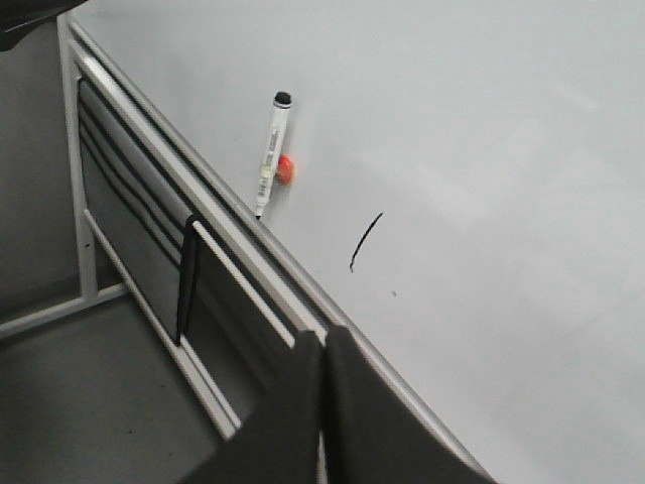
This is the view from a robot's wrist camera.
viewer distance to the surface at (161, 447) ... 43.5 in
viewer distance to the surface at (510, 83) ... 11.3 in
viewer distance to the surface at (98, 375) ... 46.8 in
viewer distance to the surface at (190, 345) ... 31.9 in
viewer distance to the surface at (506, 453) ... 14.2 in
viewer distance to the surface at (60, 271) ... 47.0 in
